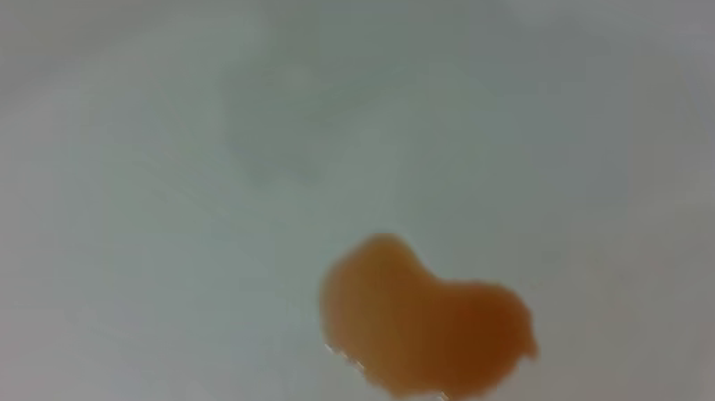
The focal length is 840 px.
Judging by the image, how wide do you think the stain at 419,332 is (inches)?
1.6 in
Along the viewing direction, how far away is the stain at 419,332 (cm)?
26.7 cm
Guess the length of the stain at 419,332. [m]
0.065 m
